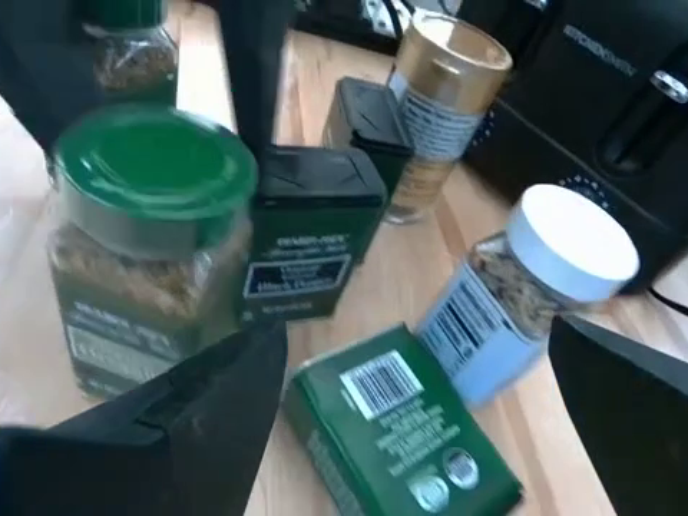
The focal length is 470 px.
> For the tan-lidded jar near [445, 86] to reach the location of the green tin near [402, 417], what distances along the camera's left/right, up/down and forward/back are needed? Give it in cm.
Left: 2.5 cm, then down: 14.4 cm, then back: 6.2 cm.
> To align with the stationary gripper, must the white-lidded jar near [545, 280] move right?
Nope.
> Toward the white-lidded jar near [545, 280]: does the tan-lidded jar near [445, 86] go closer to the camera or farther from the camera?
Closer.
